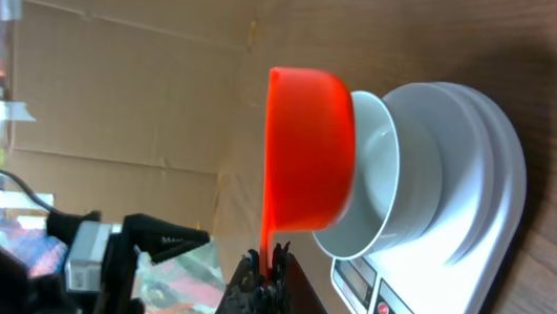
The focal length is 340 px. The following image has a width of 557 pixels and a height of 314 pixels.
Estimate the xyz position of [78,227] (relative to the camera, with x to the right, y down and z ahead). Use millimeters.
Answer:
(-163, 57, 265)

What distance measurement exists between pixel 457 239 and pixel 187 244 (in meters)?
0.26

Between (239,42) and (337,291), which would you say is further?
(239,42)

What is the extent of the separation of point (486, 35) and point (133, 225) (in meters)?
0.34

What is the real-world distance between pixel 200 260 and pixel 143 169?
14.40 inches

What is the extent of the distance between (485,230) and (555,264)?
1.41 inches

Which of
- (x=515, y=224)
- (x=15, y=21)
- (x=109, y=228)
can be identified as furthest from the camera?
(x=15, y=21)

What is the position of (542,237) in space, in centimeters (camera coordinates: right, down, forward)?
(15.0, 4.6, 20.0)

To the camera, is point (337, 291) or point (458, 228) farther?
point (337, 291)

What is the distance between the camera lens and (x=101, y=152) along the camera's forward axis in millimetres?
953

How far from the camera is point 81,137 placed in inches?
36.42

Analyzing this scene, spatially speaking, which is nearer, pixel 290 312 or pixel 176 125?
pixel 290 312

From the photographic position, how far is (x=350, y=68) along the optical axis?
1.388 feet

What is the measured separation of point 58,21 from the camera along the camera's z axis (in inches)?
32.50

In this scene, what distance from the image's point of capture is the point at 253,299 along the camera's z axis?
7.2 cm

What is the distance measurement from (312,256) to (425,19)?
0.30 m

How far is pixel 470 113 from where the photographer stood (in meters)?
0.21

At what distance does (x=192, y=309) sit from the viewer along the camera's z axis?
1169mm

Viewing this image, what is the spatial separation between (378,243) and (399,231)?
14mm

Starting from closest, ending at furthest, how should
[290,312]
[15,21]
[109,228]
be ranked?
[290,312]
[109,228]
[15,21]

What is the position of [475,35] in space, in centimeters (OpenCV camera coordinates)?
(14.7, -9.1, 26.2)

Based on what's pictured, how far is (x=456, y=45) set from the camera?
27.7 centimetres

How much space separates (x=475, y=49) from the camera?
26.0 cm
